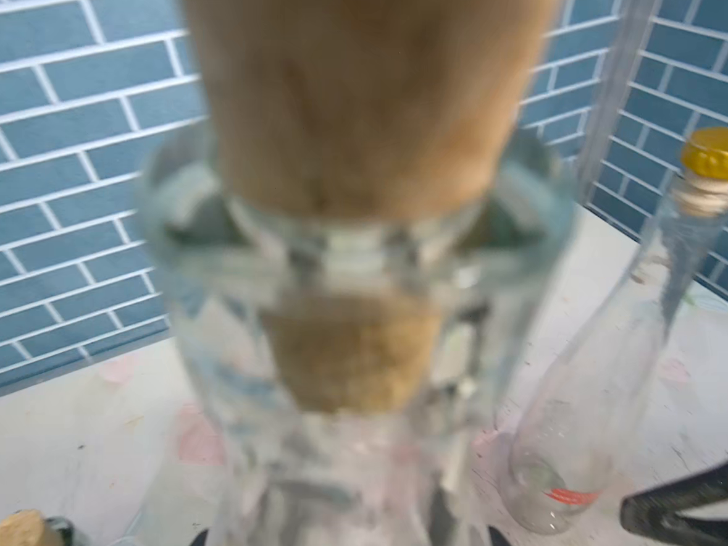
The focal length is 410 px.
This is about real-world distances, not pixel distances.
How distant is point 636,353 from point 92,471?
530 millimetres

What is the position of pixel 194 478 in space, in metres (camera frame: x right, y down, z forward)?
(-0.186, 0.211, 0.434)

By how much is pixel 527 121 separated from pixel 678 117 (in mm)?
197

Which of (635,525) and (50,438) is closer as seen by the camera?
(635,525)

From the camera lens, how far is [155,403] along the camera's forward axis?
498mm

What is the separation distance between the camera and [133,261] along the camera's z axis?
0.531m

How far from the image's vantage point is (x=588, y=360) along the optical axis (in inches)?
10.47

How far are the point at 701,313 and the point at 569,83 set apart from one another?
0.367 metres

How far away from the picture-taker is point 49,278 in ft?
1.641

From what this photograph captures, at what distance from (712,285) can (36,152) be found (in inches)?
35.23

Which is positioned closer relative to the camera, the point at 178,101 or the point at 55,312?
the point at 178,101

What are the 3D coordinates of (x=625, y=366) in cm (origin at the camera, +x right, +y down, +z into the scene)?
(15.5, 5.3, 25.1)

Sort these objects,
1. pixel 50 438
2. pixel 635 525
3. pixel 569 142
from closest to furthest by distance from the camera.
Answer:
1. pixel 635 525
2. pixel 50 438
3. pixel 569 142

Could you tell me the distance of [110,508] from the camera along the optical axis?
415mm

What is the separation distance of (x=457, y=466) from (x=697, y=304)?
0.664 metres

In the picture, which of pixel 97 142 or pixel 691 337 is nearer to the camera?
pixel 97 142

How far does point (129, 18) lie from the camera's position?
39.8 centimetres

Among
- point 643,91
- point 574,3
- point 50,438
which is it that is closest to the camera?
point 50,438

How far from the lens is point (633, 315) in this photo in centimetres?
23.5

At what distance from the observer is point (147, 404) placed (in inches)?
19.56

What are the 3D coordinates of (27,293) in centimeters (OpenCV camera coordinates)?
(-42.2, 2.5, 50.1)

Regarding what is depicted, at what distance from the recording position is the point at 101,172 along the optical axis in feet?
1.499

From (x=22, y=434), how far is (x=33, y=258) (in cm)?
19.9
